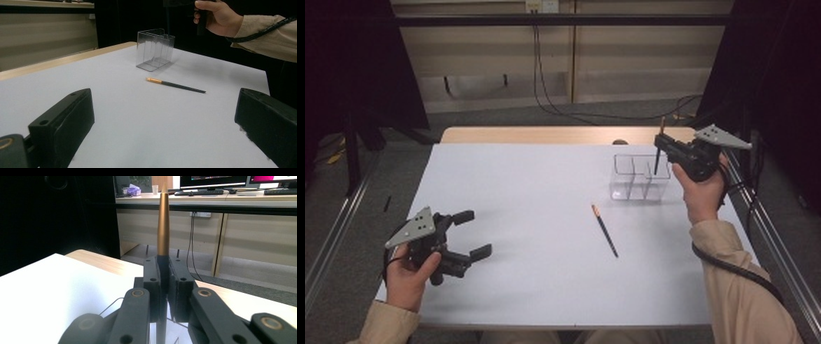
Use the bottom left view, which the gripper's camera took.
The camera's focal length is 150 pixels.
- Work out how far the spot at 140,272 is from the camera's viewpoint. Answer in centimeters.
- Around 47.0 cm
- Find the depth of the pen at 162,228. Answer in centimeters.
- Around 9.9 cm
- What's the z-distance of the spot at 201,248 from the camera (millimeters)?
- Around 1424 mm
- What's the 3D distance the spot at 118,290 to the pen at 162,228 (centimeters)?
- Around 30.4 cm
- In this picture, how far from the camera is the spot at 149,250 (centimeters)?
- Around 212.8 cm
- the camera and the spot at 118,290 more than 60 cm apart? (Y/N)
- N
